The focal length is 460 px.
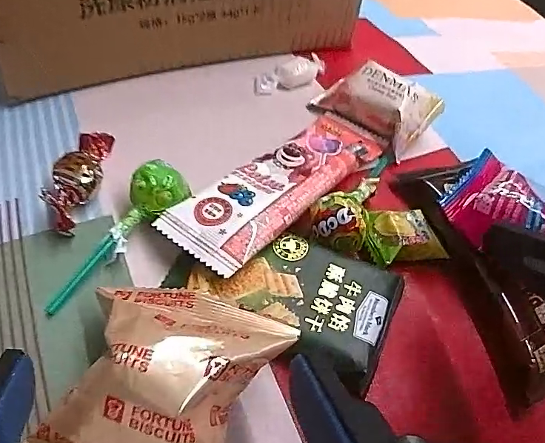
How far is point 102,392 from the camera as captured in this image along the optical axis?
0.357ft

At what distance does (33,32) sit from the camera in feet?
0.649

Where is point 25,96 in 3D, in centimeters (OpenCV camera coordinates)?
(-13.7, -7.4, 22.5)

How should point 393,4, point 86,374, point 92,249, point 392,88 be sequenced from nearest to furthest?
point 86,374 < point 92,249 < point 392,88 < point 393,4

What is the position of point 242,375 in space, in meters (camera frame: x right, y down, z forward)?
(-0.007, 0.044, 0.126)

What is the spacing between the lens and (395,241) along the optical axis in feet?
0.599

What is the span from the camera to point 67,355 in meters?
0.147

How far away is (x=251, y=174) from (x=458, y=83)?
0.202 metres

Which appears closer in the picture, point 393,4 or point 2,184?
point 2,184

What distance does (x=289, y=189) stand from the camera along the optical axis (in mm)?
188

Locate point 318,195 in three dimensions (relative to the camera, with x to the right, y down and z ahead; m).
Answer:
(0.020, -0.011, 0.195)

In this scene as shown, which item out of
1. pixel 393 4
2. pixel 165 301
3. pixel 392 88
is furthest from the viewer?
pixel 393 4

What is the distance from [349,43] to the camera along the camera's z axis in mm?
303

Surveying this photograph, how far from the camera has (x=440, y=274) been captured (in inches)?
7.64

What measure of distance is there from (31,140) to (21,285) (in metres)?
0.091

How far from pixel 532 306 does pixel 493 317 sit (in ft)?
0.061

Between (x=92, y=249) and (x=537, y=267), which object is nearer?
(x=537, y=267)

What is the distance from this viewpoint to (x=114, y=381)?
0.109 meters

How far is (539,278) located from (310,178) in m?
0.105

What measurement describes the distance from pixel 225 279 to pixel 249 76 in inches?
5.88

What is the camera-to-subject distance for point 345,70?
11.33 inches

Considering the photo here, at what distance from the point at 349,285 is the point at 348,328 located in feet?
0.059

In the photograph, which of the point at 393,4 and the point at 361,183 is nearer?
the point at 361,183
